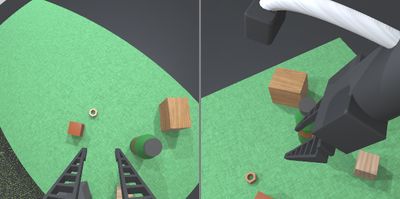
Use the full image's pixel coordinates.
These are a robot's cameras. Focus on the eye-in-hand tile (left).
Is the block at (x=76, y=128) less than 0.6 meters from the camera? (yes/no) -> Yes
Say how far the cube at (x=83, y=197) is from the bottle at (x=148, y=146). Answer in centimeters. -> 18.0 centimeters or so.
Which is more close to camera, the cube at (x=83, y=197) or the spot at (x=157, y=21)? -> I'd say the cube at (x=83, y=197).
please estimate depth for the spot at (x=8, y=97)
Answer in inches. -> It's about 15.7 inches away.
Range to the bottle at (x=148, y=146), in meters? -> Its depth is about 0.193 meters.
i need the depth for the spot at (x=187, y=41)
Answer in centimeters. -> I'd say 132.2 centimeters.
